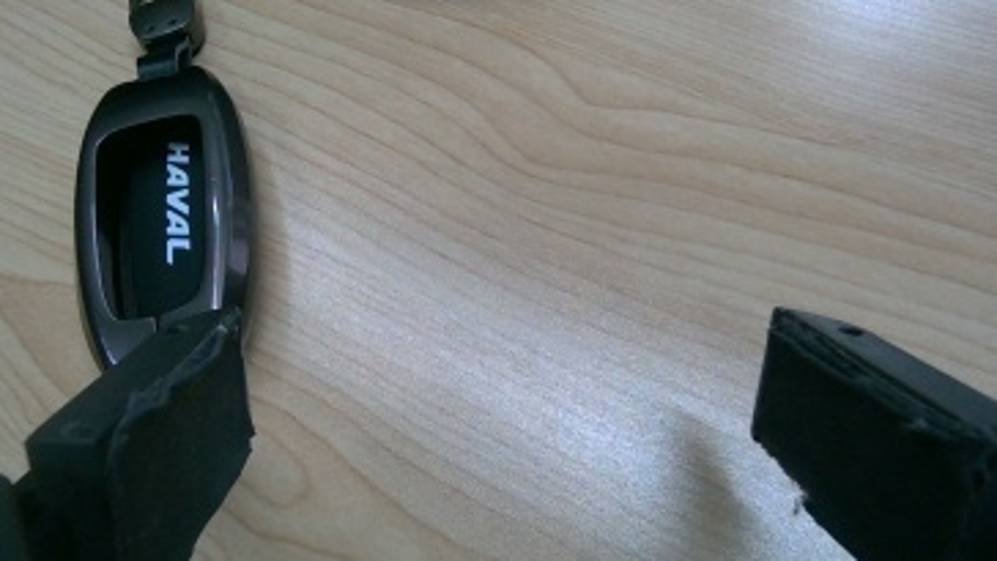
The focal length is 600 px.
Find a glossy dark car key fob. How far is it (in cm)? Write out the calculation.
Location: (165, 179)
Edges: (80, 169), (247, 169)
Span in pixels = 247 - 80 = 167 px
Actual span: about 3.9 cm
Depth = focal length * actual span / span in pixels = 600 * 3.9 / 167 = 14.0 cm
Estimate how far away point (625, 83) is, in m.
0.16
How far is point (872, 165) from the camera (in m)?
0.14
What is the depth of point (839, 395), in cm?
7.2
